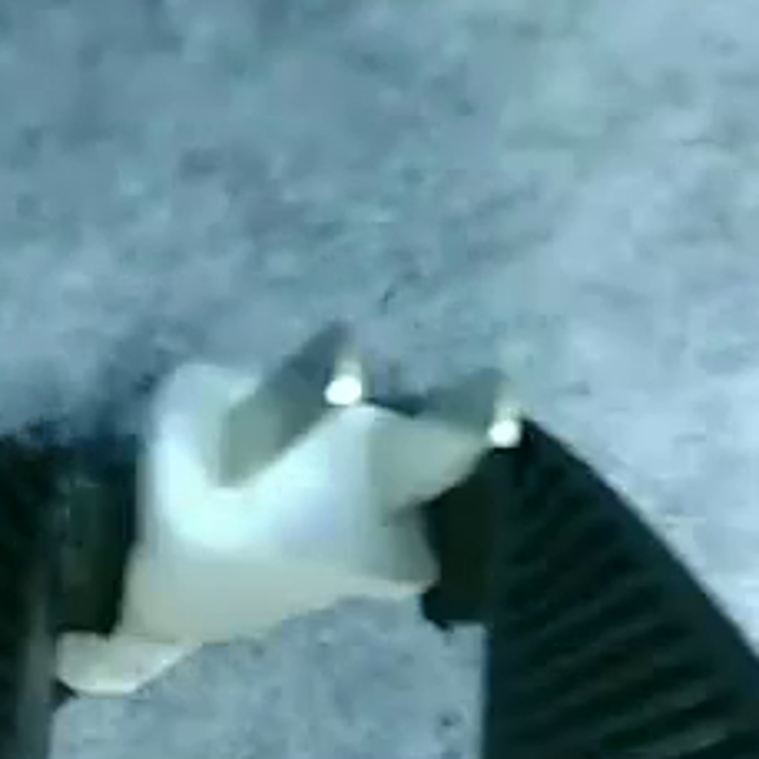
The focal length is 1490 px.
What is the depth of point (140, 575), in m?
0.124
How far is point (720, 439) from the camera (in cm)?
13.5
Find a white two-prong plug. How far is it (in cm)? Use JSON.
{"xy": [286, 485], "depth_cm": 12.2}
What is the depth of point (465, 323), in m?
0.118
